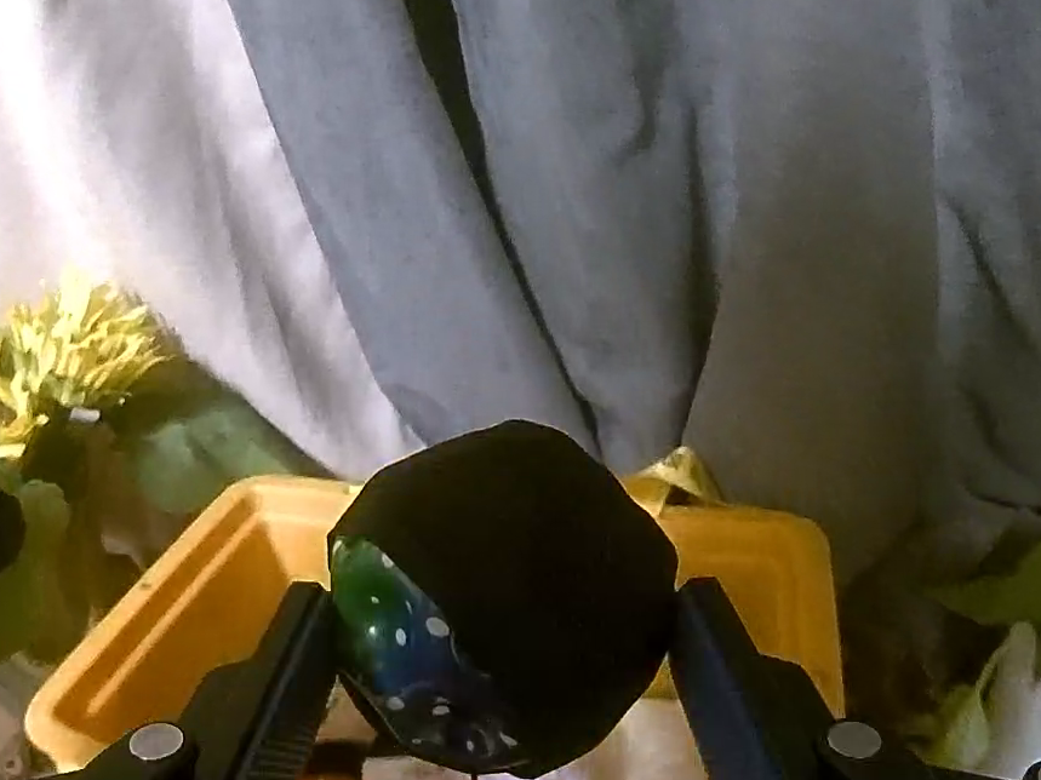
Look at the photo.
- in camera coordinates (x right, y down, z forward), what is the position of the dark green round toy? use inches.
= (0.0, 1.0, 4.0)
